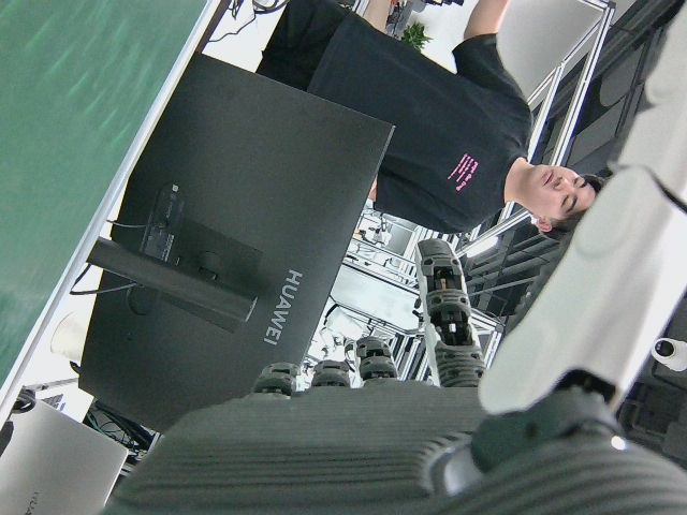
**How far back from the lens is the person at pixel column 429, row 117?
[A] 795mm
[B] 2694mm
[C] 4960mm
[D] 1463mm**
[D]

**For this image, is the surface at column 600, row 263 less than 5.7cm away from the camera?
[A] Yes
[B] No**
[B]

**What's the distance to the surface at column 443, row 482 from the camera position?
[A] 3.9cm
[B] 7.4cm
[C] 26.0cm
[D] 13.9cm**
[B]

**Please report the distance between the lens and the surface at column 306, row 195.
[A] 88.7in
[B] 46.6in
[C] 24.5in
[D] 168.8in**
[C]

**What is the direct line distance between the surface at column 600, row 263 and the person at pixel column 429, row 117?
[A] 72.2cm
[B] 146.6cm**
[B]

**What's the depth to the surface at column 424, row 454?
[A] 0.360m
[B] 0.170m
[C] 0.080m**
[C]

